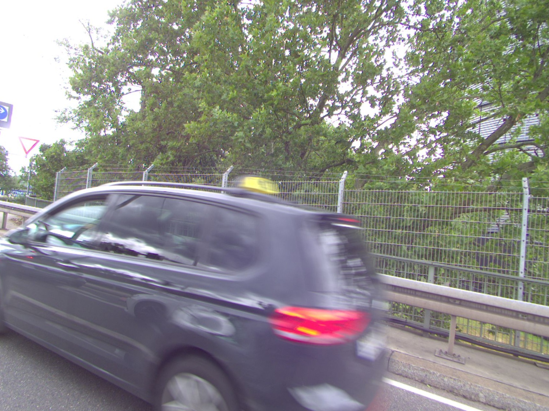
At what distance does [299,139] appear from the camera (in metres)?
7.56

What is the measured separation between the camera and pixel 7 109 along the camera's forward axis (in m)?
13.6

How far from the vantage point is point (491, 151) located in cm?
764

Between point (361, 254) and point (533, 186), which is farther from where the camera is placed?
point (533, 186)

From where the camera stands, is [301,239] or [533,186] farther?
[533,186]

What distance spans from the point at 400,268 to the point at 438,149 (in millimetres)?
6202

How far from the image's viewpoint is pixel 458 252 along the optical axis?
5.32m

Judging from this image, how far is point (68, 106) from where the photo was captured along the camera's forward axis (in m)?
19.6

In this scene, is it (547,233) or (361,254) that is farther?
(547,233)

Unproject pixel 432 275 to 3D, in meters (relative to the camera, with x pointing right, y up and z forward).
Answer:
(2.19, -0.94, 4.77)

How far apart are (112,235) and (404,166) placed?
587cm

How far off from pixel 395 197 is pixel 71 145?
18.1 metres

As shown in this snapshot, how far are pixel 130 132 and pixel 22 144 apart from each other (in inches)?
241

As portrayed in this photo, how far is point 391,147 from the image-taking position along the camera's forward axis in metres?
6.87

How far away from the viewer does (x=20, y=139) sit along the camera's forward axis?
14.1 meters

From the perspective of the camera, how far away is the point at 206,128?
872cm

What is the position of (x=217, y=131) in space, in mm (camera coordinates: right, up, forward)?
(-1534, 1903, 9017)

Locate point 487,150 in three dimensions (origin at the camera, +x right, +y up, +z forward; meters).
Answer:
(4.60, 1.13, 7.53)

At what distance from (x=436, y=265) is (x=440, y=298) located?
2.52 feet

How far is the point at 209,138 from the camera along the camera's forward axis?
914cm

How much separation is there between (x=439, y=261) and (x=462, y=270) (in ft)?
3.83

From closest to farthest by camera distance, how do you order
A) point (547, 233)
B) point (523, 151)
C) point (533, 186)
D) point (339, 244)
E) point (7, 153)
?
point (339, 244), point (533, 186), point (547, 233), point (523, 151), point (7, 153)

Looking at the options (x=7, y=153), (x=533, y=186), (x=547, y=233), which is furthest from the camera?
(x=7, y=153)
